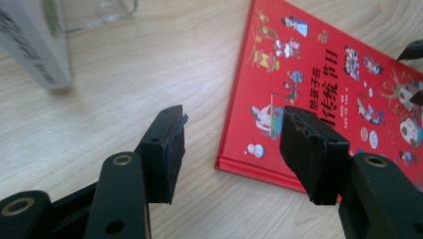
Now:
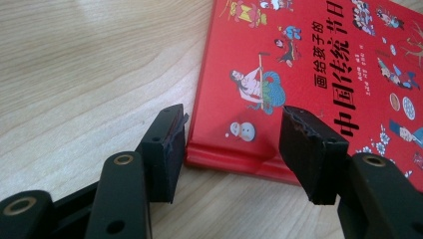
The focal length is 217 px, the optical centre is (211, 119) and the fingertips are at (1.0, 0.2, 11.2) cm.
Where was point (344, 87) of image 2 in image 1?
[329, 121]
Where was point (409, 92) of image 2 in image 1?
[376, 127]
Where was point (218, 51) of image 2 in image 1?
[244, 91]
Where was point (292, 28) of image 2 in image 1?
[297, 73]
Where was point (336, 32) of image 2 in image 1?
[329, 76]
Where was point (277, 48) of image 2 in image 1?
[285, 89]
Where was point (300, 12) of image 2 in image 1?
[305, 59]
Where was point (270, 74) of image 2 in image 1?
[278, 109]
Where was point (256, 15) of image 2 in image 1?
[272, 62]
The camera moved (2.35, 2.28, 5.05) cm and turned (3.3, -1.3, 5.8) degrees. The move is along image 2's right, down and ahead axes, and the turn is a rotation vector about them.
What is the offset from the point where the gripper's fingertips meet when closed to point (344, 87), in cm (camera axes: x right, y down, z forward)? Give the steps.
Same point in image 1: (329, 121)
Lens distortion: small
Without the rotation = (329, 121) rotated by (-3.3, 1.3, -5.8) degrees = (336, 121)
Parallax in y = 121 - 87 = 34 px
Pixels from centre = 121 - 119 = 2 px
Depth = (focal length * move down - pixels from centre * move ahead) / parallax = (217 * 2.28 - 2 * 5.05) / 34 = (494.76 - 10.1) / 34 = 484.66 / 34 = 14.3 cm
Right of the camera = (x - centre x) * depth / focal length = (344 - 211) * 14.3 / 217 = 8.8 cm
Down from the camera = (y - centre y) * depth / focal length = (87 - 119) * 14.3 / 217 = -2.1 cm
From the fingertips = (right, down, depth) - fingertips = (8.8, -2.1, 14.3) - (1.0, 0.2, 11.2) = (7.8, -2.3, 3.1) cm
Between the fingers? no
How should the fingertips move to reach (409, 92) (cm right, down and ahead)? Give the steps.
Same point in image 1: (376, 127)
Lens distortion: small
Without the rotation = (376, 127) rotated by (-3.3, 1.3, -5.8) degrees = (385, 122)
Parallax in y = 122 - 92 = 30 px
Pixels from centre = 122 - 119 = 3 px
Depth = (focal length * move down - pixels from centre * move ahead) / parallax = (217 * 2.28 - 3 * 5.05) / 30 = (494.76 - 15.15) / 30 = 479.61 / 30 = 16.0 cm
Right of the camera = (x - centre x) * depth / focal length = (409 - 211) * 16.0 / 217 = 14.6 cm
Down from the camera = (y - centre y) * depth / focal length = (92 - 119) * 16.0 / 217 = -2.0 cm
From the fingertips = (right, down, depth) - fingertips = (14.6, -2.0, 16.0) - (1.0, 0.2, 11.2) = (13.6, -2.2, 4.8) cm
Between the fingers? no
